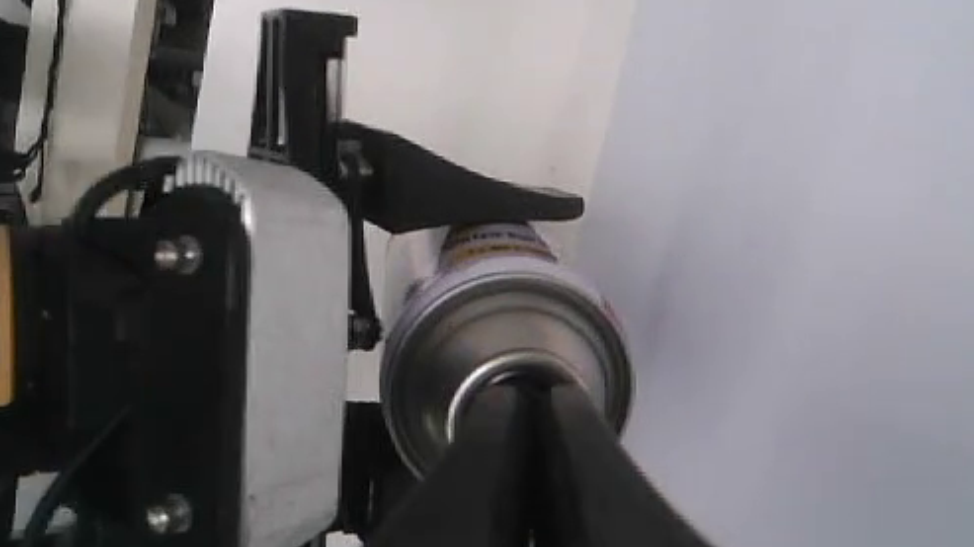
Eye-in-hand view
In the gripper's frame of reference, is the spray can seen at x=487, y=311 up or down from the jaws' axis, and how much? Down 1.0 in.
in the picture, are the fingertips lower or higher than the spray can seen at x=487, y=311 Lower.
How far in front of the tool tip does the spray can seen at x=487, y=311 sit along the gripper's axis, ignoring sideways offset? About 4.5 in.
